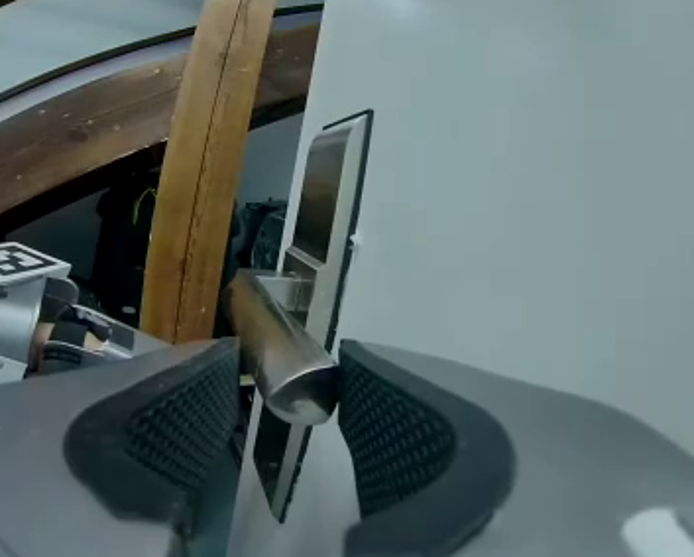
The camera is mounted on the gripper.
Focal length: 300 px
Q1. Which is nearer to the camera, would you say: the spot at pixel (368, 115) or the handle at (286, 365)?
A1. handle at (286, 365)

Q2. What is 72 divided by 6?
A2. 72 divided by 6 is 12.

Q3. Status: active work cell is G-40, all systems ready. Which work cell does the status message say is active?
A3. The active work cell is G-40.

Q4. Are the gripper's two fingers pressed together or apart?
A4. Apart

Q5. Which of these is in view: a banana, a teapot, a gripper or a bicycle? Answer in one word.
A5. Gripper

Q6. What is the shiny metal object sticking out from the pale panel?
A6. A metal handle

